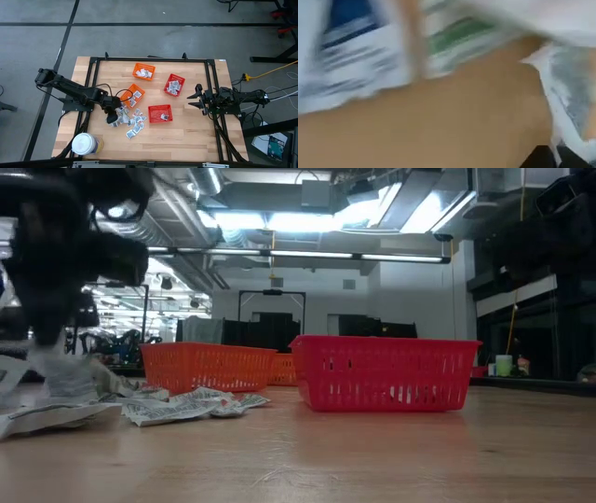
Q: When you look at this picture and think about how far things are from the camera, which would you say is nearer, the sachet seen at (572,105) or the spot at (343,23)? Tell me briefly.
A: The nearer one is the spot at (343,23).
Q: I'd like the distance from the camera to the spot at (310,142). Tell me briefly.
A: Around 4.8 inches.
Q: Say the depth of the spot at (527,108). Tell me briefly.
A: I'd say 5.5 inches.
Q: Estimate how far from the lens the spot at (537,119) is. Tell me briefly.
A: I'd say 5.6 inches.
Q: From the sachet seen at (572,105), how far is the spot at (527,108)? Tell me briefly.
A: They're about 0.8 inches apart.
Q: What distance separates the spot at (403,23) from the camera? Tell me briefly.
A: Somewhere near 5.0 inches.
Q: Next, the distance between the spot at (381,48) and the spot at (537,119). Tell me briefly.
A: They're about 2.8 inches apart.
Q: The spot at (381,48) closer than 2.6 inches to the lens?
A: nope
